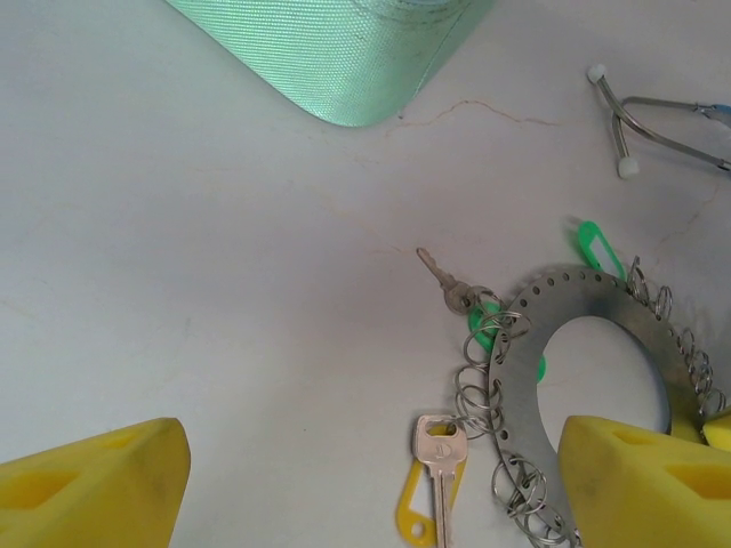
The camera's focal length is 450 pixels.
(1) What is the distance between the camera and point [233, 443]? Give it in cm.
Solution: 16.6cm, roughly.
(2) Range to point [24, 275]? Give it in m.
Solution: That's 0.159m.
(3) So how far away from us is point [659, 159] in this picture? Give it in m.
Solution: 0.315m from the camera.
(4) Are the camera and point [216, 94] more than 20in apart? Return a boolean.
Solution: False
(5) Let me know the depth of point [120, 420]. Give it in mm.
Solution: Its depth is about 155mm.
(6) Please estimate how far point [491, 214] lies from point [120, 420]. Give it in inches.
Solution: 7.7in
